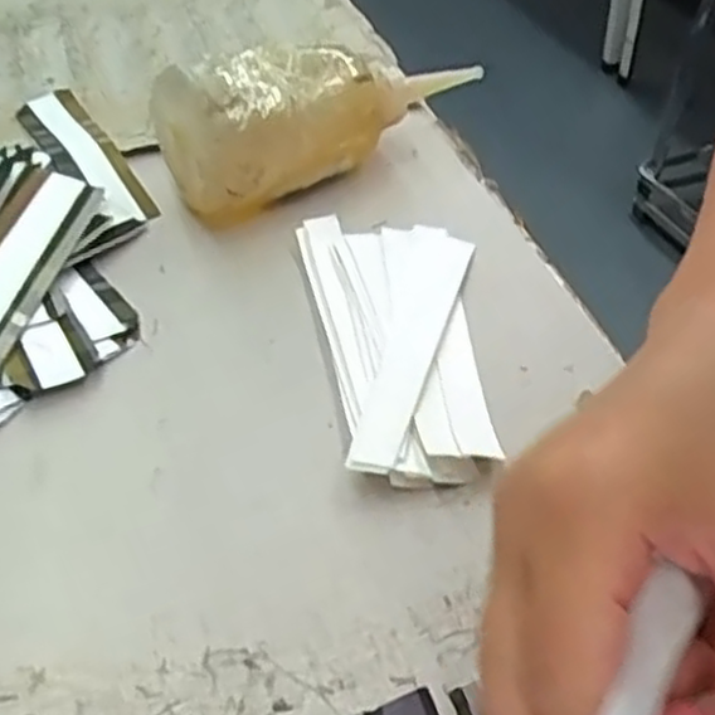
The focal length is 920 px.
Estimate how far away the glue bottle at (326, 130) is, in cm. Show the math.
Edge pixels: (184, 202), (481, 66)
True span: about 16.1 cm
Span in pixels = sqrt((481 - 184)^2 + (202 - 66)^2) = 327 px
Depth = focal length * true span / span in pixels = 920 * 16.1 / 327 = 45.3 cm
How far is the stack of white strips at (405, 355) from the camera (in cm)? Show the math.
Edge pixels: (381, 226), (420, 487)
True span: about 10.2 cm
Span in pixels = sqrt((420 - 381)^2 + (487 - 226)^2) = 264 px
Depth = focal length * true span / span in pixels = 920 * 10.2 / 264 = 35.5 cm
